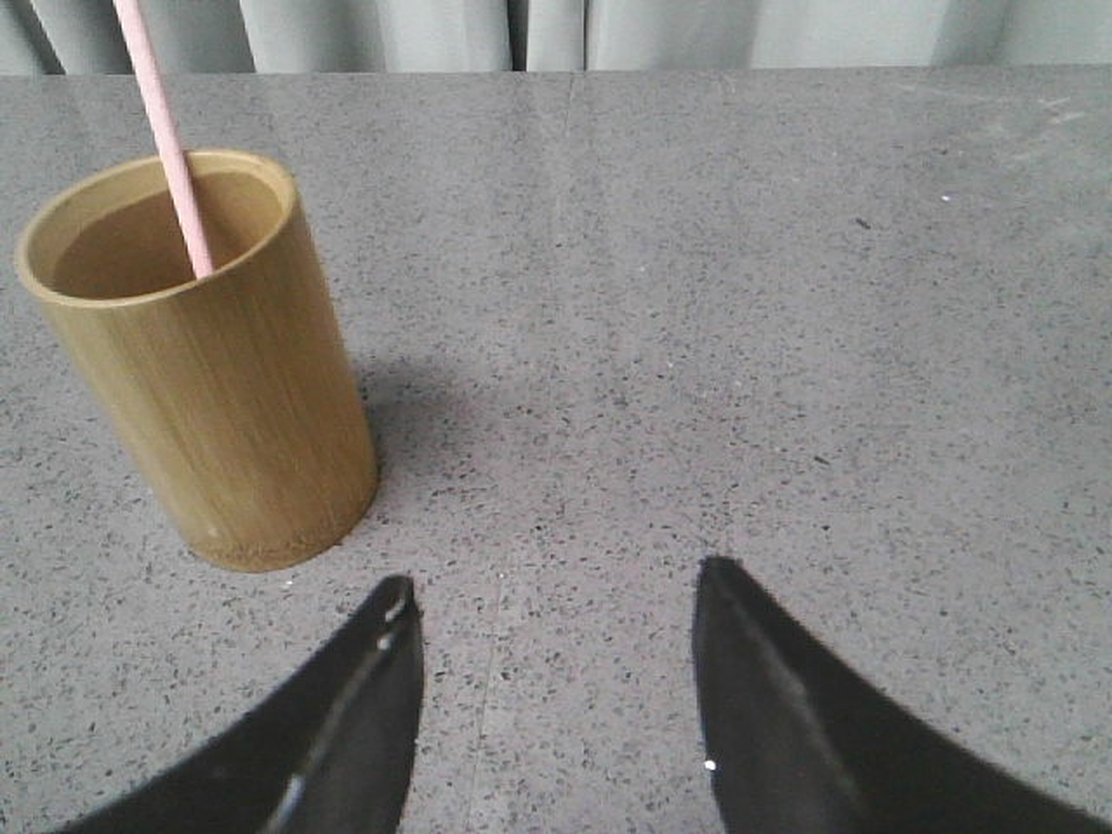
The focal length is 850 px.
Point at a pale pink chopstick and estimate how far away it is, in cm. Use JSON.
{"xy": [158, 129], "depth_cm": 26.7}
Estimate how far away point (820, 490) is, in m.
0.332
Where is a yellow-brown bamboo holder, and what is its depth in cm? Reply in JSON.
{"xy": [218, 393], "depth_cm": 25.2}
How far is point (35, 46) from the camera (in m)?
0.638
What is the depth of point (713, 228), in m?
0.462
